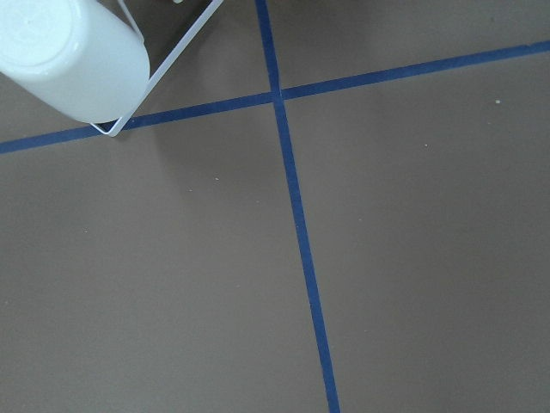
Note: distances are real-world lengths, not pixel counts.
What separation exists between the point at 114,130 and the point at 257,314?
8.31 inches

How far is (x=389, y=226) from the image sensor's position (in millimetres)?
371

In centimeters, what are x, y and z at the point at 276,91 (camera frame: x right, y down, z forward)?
(0.1, -10.7, 36.6)

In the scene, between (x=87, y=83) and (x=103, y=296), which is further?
(x=103, y=296)

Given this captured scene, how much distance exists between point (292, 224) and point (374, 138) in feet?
0.358

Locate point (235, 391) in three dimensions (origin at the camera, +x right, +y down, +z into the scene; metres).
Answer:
(-0.038, 0.171, 0.374)

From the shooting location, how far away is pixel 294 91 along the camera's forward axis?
14.42 inches

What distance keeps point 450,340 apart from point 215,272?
22.9 centimetres

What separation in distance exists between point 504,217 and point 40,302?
0.438m

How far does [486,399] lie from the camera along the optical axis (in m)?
0.377

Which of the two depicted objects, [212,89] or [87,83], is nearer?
[87,83]

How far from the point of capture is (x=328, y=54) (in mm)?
366

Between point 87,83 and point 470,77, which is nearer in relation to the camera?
point 87,83

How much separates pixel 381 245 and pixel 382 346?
94 millimetres

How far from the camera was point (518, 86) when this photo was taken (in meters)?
0.368

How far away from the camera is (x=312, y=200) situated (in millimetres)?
369

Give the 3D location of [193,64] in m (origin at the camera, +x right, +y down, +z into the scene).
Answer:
(-0.074, -0.131, 0.364)

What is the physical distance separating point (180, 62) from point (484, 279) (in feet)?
1.131

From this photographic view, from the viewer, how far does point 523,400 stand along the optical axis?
378 mm

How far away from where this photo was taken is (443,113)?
368 millimetres

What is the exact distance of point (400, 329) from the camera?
37.4 cm
